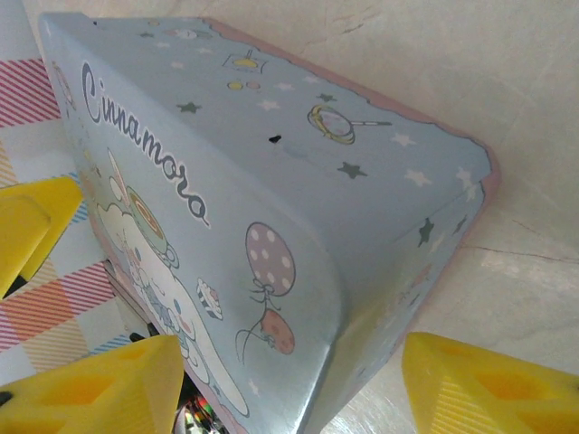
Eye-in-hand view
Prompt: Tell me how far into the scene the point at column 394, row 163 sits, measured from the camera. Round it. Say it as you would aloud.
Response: nine centimetres

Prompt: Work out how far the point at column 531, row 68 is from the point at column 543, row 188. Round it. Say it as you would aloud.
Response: three centimetres

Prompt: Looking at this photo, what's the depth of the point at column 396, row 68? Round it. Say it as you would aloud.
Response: twelve centimetres

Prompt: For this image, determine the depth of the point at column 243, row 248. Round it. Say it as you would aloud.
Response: eight centimetres

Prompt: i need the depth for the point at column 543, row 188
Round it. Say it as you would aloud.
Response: ten centimetres

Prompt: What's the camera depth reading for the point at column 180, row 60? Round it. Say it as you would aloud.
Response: twelve centimetres

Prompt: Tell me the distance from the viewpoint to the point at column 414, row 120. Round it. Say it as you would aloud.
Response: eleven centimetres

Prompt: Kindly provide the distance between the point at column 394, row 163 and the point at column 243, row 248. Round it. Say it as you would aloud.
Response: four centimetres

